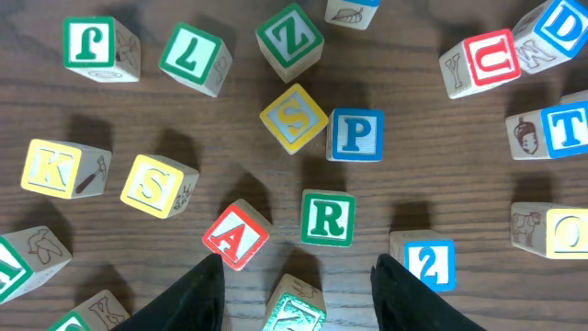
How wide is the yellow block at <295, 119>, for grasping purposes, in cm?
That'd be about 3.1cm.
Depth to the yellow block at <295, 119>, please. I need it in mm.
Approximately 174mm.
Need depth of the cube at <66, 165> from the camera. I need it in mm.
It's about 172mm away.
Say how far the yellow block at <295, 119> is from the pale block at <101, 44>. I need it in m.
That's roughly 0.122m.
